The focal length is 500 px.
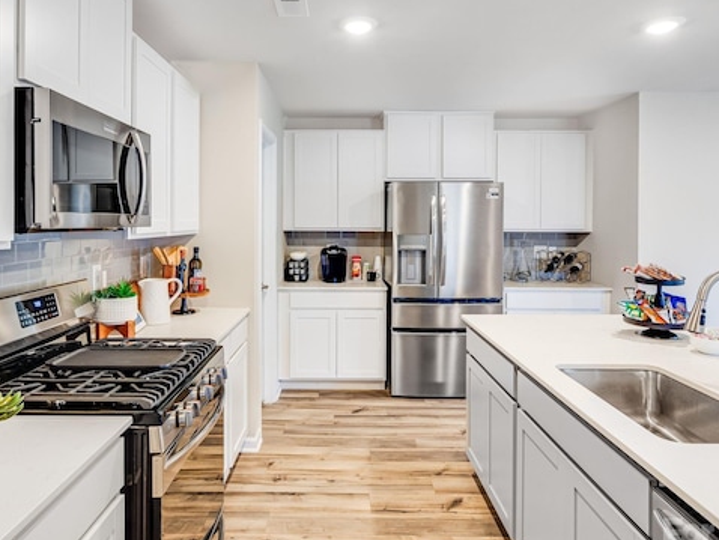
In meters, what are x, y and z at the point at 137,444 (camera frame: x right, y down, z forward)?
(-0.59, 0.46, 1.33)

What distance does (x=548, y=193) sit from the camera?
4524mm

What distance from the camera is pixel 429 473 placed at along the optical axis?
2.92m

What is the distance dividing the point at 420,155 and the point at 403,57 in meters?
1.41

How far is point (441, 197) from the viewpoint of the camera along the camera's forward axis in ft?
13.2

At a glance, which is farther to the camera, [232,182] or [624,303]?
[232,182]

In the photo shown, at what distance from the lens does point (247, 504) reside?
2551 millimetres

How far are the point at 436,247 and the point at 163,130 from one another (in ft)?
7.58

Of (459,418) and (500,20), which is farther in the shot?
(459,418)

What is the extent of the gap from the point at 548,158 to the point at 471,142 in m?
0.73

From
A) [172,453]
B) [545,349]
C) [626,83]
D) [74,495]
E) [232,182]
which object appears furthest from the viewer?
[626,83]

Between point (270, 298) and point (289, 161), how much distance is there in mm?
1267

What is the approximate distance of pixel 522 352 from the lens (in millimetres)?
2087

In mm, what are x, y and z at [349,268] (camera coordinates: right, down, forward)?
(-95, -21, 4713)

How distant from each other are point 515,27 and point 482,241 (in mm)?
1852

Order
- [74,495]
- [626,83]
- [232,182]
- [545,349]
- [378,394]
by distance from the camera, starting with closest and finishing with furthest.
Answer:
[74,495], [545,349], [232,182], [626,83], [378,394]

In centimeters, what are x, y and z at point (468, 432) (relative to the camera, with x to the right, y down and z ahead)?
(62, 92, 295)

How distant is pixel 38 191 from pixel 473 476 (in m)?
2.57

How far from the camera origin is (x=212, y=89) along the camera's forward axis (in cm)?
301

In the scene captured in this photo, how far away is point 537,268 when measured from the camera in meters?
4.82

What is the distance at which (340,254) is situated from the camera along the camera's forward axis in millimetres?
4371

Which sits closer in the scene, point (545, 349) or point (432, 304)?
point (545, 349)

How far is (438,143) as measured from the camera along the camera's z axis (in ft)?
14.2
